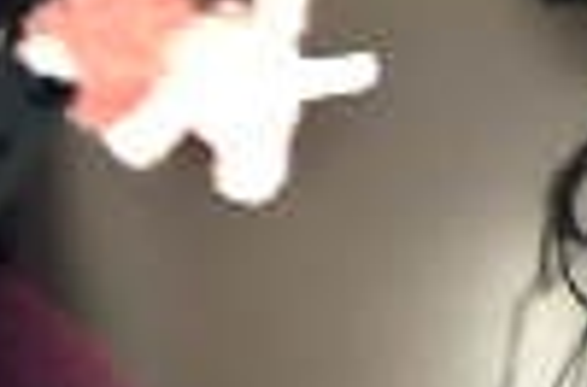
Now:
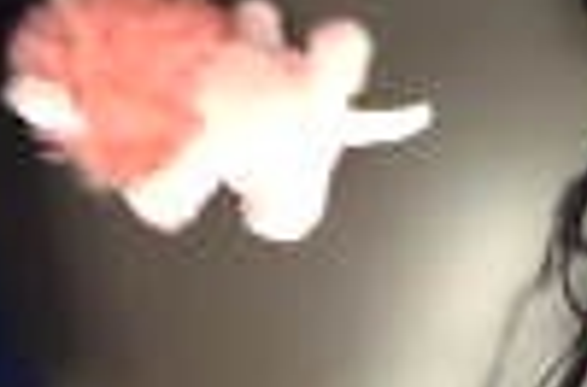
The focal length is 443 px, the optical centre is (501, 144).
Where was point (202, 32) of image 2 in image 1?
[177, 3]
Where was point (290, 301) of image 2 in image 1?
[273, 285]
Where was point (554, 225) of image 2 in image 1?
[546, 217]
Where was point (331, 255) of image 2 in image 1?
[312, 237]
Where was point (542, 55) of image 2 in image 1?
[506, 46]
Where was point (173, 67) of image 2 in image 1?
[153, 23]
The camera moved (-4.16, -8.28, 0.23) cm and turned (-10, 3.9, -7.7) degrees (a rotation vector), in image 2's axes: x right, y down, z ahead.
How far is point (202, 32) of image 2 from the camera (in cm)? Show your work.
Match in image 1: (177, 3)
Lens distortion: too large to triangulate
Depth by eye ≈ 16.5 cm
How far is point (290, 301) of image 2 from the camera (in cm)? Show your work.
Match in image 1: (273, 285)
Lens distortion: too large to triangulate
Depth by eye ≈ 28.0 cm
